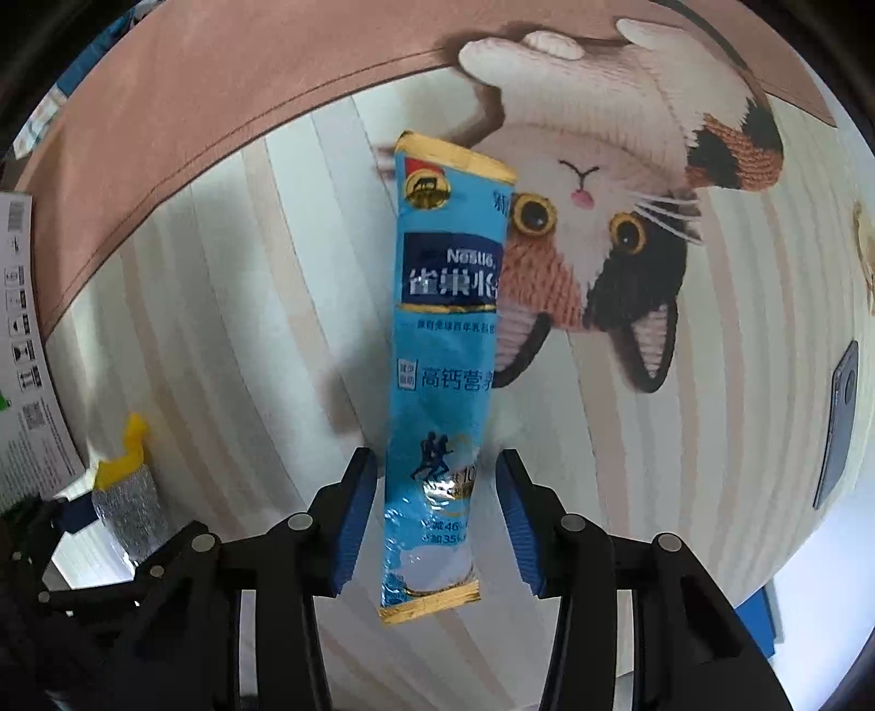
Q: Determine whether the light blue pack at [454, 193] is narrower than 6 centimeters. Answer yes or no.
A: Yes
Q: Looking at this photo, what's the depth of the light blue pack at [454, 193]? Use centimetres.
A: ~7.3 centimeters
